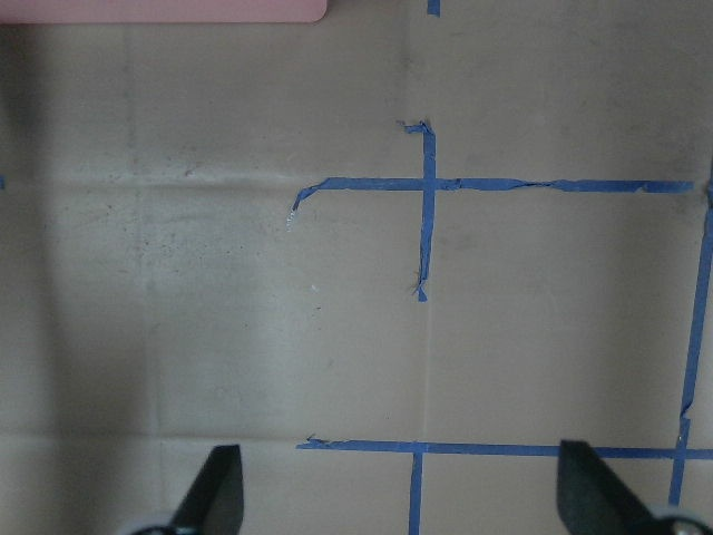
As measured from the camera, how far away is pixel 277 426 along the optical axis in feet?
1.59

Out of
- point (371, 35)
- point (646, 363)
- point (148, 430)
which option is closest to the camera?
point (371, 35)

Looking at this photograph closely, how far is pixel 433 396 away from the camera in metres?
0.47

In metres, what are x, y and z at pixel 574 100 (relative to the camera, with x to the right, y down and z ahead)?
(0.177, -0.137, 0.425)

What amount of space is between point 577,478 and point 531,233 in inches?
13.27

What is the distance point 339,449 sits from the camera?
486 millimetres

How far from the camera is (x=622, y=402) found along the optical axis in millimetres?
467

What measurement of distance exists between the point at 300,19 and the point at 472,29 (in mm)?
139

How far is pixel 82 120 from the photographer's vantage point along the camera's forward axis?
1.452 feet

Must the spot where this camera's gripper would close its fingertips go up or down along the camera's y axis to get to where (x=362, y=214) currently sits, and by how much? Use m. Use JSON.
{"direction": "up", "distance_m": 0.103}

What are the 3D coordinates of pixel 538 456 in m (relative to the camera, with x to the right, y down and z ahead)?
(0.166, 0.175, 0.479)

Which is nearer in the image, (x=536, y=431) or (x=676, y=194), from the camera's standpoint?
(x=676, y=194)

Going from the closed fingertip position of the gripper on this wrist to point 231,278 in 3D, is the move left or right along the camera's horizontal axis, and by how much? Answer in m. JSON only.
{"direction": "left", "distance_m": 0.125}

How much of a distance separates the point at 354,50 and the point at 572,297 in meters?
0.28

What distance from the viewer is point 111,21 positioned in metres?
0.42

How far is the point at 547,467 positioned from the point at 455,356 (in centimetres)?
13.9

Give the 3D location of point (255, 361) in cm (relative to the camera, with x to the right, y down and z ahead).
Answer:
(-9.4, 8.6, 47.4)

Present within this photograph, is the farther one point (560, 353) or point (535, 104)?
point (560, 353)

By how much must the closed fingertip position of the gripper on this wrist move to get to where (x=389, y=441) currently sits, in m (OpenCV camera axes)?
(0.017, 0.105, 0.322)

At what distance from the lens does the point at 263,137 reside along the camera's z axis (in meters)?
0.44

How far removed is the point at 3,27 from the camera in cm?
43.1

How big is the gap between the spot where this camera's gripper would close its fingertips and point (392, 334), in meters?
0.30

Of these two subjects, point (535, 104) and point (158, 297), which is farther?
point (158, 297)

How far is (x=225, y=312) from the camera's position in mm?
467

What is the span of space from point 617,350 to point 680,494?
6.16 inches

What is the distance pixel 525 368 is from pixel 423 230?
6.11 inches

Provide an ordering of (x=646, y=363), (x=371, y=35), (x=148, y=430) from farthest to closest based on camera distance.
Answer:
(x=148, y=430) > (x=646, y=363) > (x=371, y=35)
